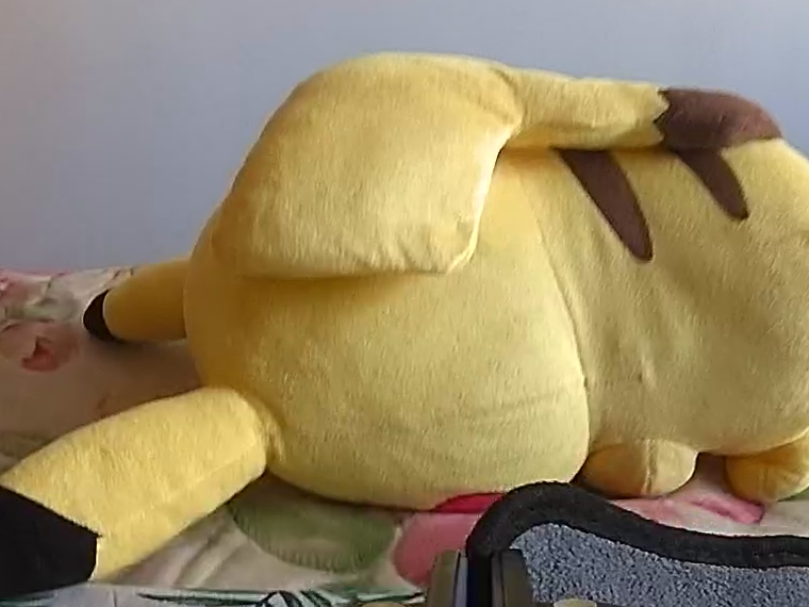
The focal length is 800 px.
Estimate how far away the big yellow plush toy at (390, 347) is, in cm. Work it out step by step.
True size: about 21.6 cm
Opposite edges: (355, 60), (411, 507)
Size in the image = sqrt((411 - 355)^2 + (507 - 60)^2) = 450 px
Distance from the camera = focal length * true size / size in the image = 800 * 21.6 / 450 = 38.4 cm
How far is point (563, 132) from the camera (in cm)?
38.1
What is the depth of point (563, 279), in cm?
38.3
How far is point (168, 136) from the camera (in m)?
1.28
